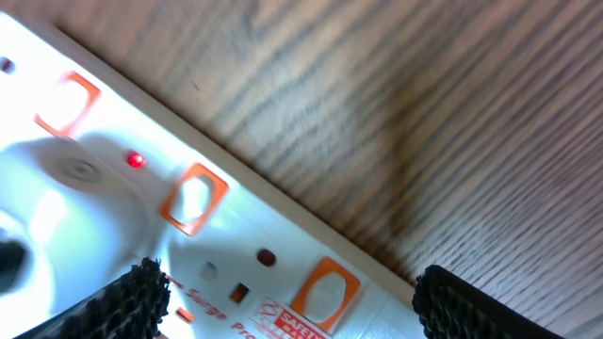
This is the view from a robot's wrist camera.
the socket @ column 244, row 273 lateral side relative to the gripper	Left.
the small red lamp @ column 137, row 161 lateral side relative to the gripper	Left.
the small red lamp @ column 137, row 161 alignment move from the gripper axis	0.054 metres left and 0.031 metres up.
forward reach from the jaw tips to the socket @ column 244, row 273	0.006 metres.
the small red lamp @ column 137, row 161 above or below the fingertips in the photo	Above.
